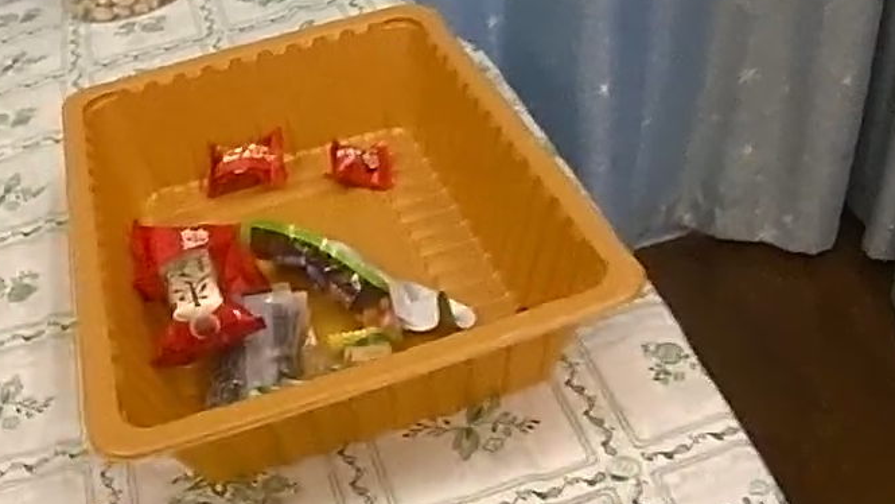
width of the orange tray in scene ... 215 mm
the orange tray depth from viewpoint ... 496 mm
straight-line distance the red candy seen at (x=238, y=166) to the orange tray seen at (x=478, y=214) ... 138 mm
